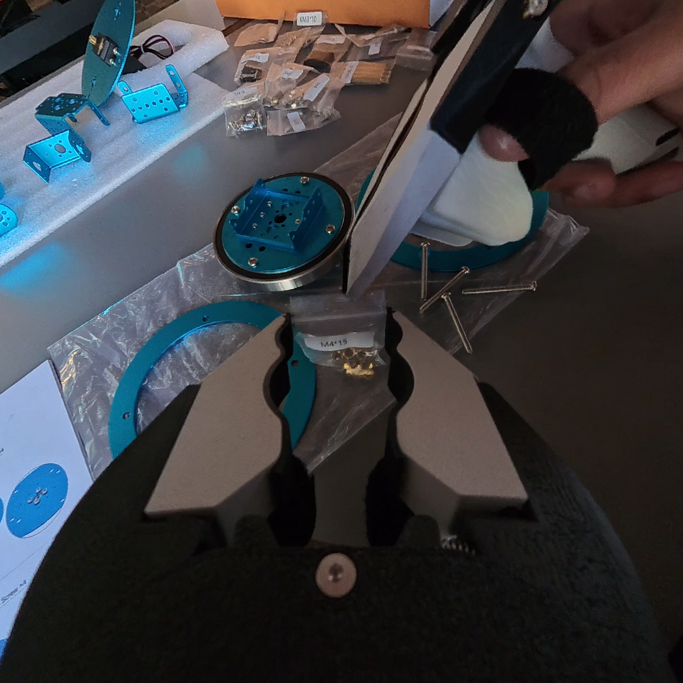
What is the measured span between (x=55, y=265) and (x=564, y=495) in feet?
1.145

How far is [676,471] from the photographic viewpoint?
13.3 centimetres

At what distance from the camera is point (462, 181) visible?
0.404 feet

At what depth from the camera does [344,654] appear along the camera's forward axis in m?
0.042

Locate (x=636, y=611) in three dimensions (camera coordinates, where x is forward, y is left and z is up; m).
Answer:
(0.049, -0.044, -0.041)

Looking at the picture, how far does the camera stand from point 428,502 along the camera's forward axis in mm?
67

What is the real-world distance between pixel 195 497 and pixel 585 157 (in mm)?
189

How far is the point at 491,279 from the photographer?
0.188 metres

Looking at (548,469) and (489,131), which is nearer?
(548,469)

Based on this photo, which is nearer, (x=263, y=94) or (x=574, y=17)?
(x=574, y=17)

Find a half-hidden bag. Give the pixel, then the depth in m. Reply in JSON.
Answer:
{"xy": [340, 348], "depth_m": 0.156}

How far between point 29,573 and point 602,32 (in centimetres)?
34.2

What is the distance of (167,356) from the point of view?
204 millimetres

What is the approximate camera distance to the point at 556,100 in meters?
0.109

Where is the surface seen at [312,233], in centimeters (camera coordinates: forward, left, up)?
(20.3, 1.8, 6.6)

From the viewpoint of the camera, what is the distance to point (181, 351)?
0.672 feet

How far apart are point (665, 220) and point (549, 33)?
12.3cm

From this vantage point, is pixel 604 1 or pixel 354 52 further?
pixel 354 52
